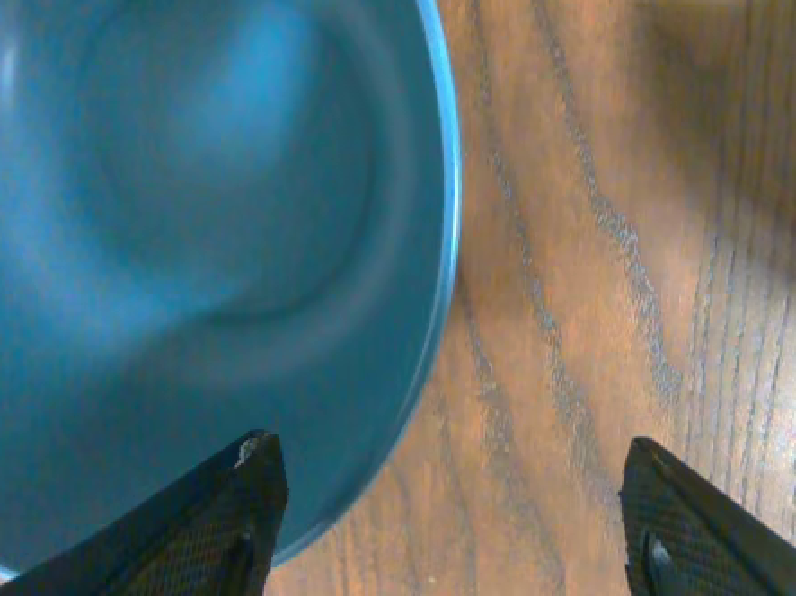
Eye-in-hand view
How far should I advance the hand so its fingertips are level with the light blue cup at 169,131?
8.9 cm.
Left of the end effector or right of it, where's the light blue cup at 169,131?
Left.
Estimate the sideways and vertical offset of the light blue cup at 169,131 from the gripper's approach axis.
Left: 7.6 cm; up: 4.0 cm.
